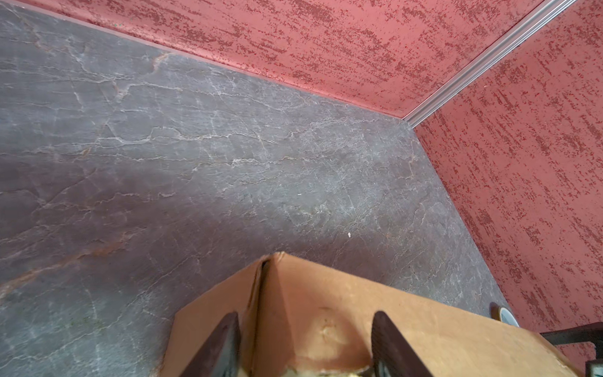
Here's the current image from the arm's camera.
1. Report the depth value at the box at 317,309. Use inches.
I'd estimate 3.8 inches.
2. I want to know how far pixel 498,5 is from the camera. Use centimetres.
About 52.2 centimetres.
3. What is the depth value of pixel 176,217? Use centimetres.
The camera is 25.8 centimetres from pixel 176,217.
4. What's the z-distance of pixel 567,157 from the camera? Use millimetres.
Roughly 567 millimetres from the viewpoint.
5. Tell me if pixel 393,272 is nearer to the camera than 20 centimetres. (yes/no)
no
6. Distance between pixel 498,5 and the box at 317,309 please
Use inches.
It's about 28.2 inches.
